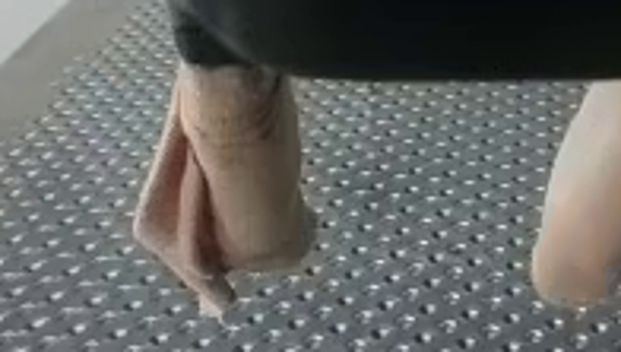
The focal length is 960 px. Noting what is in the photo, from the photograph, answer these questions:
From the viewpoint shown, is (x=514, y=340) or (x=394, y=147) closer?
(x=514, y=340)

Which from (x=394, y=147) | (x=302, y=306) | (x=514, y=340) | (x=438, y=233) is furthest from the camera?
(x=394, y=147)

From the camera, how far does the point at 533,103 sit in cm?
61.5

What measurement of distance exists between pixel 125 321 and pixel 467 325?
0.537ft

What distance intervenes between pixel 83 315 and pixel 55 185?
0.118 metres

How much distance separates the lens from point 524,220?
0.510 m

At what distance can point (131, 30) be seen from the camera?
0.728 metres

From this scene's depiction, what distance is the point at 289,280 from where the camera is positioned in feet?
1.596

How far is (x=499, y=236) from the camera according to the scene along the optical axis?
1.643 ft

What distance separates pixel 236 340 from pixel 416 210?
12.9 centimetres

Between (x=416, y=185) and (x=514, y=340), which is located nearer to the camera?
(x=514, y=340)

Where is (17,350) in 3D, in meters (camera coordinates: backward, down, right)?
(-0.459, 0.081, -0.135)

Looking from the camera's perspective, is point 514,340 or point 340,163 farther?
point 340,163

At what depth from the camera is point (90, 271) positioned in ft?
1.653

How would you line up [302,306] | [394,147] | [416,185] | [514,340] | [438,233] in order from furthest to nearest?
1. [394,147]
2. [416,185]
3. [438,233]
4. [302,306]
5. [514,340]

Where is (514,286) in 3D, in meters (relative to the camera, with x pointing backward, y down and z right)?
(-0.468, 0.055, 0.100)

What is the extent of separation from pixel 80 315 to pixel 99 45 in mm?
285

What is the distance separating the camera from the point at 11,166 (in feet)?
1.929

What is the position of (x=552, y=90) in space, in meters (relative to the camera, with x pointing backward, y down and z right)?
(-0.627, -0.057, 0.160)

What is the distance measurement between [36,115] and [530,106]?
31.9 cm

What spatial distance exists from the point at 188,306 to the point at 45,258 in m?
0.089

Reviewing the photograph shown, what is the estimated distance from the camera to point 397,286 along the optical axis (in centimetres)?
47.2

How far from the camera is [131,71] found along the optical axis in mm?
673
